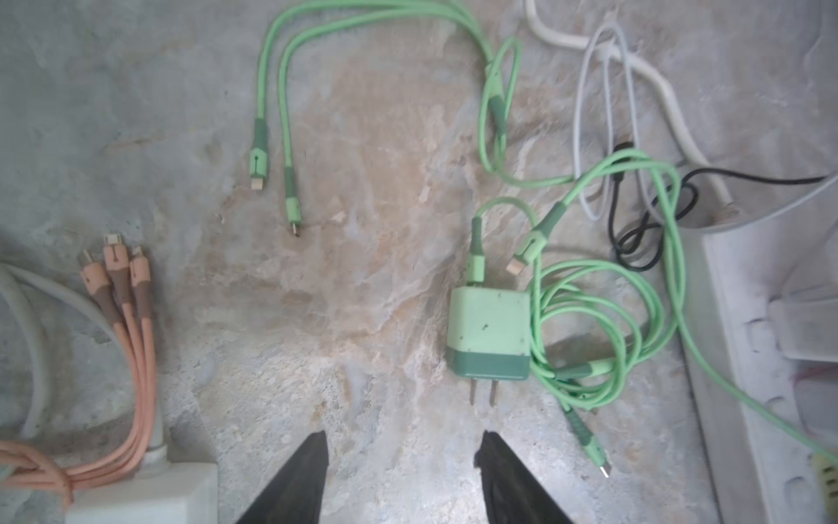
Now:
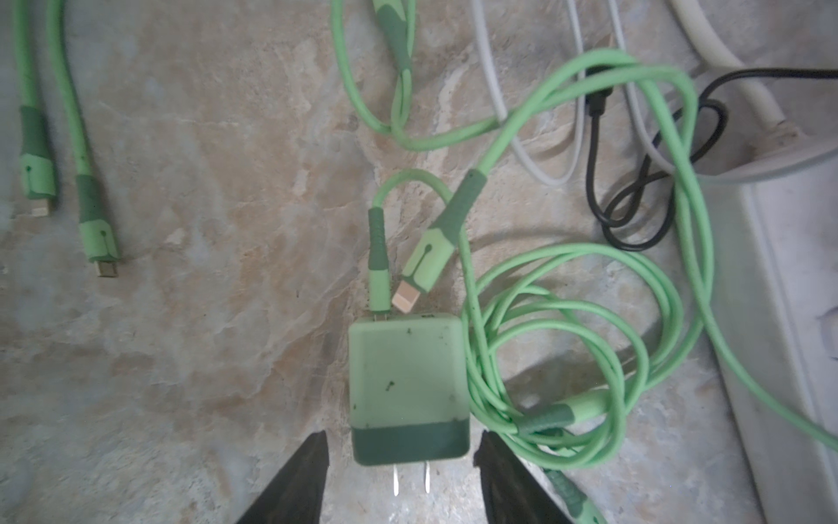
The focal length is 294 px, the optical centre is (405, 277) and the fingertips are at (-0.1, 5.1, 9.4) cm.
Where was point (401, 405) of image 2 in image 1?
[490, 340]
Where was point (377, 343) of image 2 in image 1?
[478, 299]
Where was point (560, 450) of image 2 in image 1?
[578, 395]
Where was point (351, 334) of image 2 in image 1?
[458, 293]
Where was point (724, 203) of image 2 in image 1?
[693, 246]
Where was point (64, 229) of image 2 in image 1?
[266, 200]
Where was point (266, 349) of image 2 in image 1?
[388, 301]
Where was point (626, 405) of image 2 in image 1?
[626, 366]
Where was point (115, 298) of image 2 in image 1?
[292, 251]
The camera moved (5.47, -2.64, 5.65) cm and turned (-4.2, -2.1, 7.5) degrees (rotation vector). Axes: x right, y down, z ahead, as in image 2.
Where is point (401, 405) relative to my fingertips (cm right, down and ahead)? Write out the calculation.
Same point in image 1: (490, 340)
Lens distortion: small
With the camera's turn undone = (490, 340) rotated by (4.2, 2.1, -7.5) degrees = (507, 306)
Shift in x = 507 − 401 = 106 px
Pixels from centre = 507 − 405 = 102 px
Depth = (focal length × move right − pixels from centre × move ahead) / shift = (294 × 5.47 − 102 × 5.65) / 106 = (1608.18 − 576.3) / 106 = 1031.88 / 106 = 9.7 cm
Right of the camera ≈ -0.1 cm
Down from the camera ≈ 3.9 cm
Offset = (right, down, depth) − fingertips = (-0.1, 3.9, 9.7) − (-0.1, 5.1, 9.4) = (0.0, -1.2, 0.3) cm
Would closing now pinch that exact spot? maybe
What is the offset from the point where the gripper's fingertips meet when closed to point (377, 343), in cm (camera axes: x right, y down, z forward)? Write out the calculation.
Same point in image 1: (478, 299)
Lens distortion: small
With the camera's turn undone = (478, 299) rotated by (4.2, 2.1, -7.5) degrees = (490, 267)
Shift in x = 490 − 377 = 113 px
Pixels from centre = 490 − 405 = 85 px
Depth = (focal length × move right − pixels from centre × move ahead) / shift = (294 × 5.47 − 85 × 5.65) / 113 = (1608.18 − 480.25) / 113 = 1127.93 / 113 = 10.0 cm
Right of the camera ≈ -1.0 cm
Down from the camera ≈ 2.1 cm
Offset = (right, down, depth) − fingertips = (-1.0, 2.1, 10.0) − (-0.1, 5.1, 9.4) = (-0.9, -3.0, 0.6) cm
Would closing now pinch that exact spot? no
